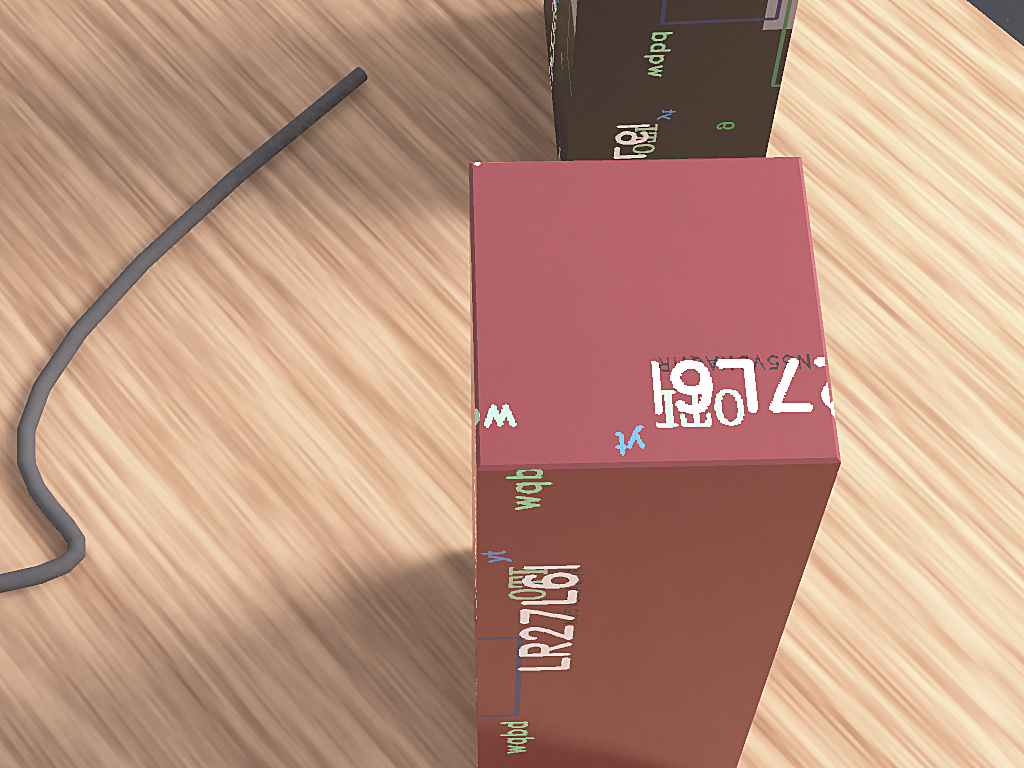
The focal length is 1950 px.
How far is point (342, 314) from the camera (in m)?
0.613
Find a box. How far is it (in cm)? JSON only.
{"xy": [640, 452], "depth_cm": 37.5}
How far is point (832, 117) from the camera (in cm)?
65.5
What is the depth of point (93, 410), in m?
0.595
